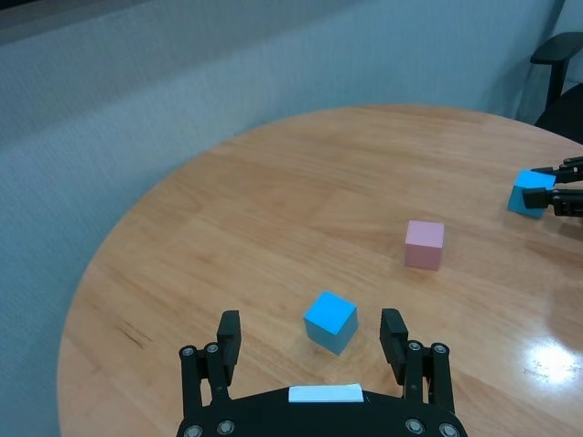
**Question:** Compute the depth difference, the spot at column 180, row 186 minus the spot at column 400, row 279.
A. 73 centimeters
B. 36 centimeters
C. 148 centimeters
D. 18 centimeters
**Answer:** D. 18 centimeters

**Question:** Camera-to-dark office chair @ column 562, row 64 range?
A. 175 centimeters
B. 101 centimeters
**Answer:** B. 101 centimeters

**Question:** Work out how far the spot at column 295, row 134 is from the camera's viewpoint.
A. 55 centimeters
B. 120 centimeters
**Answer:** A. 55 centimeters

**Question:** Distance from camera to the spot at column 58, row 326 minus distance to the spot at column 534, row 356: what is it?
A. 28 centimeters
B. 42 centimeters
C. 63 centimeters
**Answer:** A. 28 centimeters

